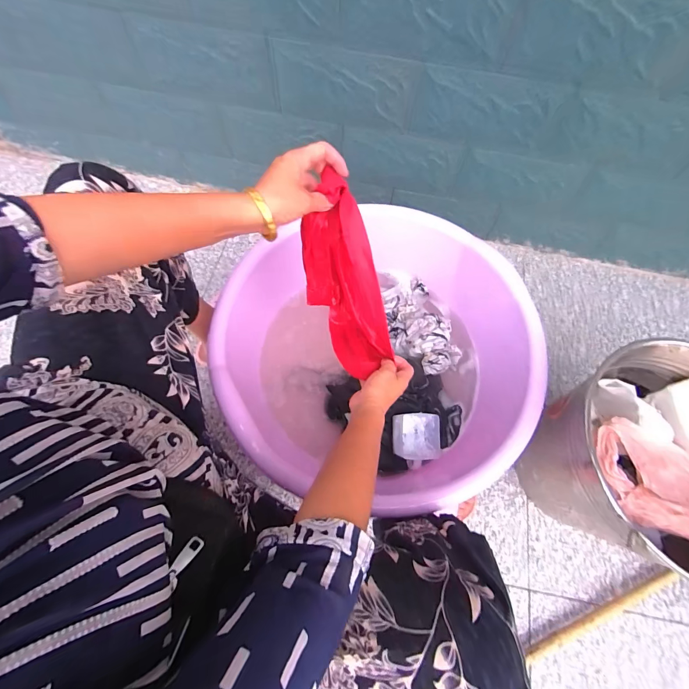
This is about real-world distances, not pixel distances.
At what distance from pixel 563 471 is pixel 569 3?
0.701m

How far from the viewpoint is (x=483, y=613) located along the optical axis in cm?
27.3

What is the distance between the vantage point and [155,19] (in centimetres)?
61.6

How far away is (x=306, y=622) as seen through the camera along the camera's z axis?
0.236 m

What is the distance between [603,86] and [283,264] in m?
0.656

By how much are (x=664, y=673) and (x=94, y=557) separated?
35.68 inches

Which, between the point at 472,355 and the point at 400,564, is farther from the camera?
the point at 472,355

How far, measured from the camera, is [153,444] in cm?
34.0

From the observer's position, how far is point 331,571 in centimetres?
27.3

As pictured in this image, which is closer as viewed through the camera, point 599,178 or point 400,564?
point 400,564

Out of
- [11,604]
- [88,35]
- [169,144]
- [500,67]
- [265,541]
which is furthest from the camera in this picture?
[169,144]

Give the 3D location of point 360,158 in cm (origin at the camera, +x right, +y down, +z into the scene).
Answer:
(3.7, -43.2, 79.1)

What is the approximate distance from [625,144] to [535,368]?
1.533 feet

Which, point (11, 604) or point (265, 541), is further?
point (265, 541)

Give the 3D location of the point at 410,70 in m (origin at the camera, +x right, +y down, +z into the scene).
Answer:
(0.118, -0.488, 0.606)

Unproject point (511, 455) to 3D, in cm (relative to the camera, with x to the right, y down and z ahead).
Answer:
(25.5, 17.1, 52.1)

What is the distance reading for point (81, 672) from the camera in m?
0.170

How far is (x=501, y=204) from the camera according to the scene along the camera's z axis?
828 mm

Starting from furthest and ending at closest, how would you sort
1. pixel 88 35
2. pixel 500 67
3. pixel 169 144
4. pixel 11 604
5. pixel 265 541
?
pixel 169 144, pixel 88 35, pixel 500 67, pixel 265 541, pixel 11 604

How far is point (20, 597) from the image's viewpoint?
16.7cm

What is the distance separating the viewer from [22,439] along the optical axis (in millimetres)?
224

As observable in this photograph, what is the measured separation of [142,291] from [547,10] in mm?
710

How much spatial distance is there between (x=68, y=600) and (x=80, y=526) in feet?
0.128
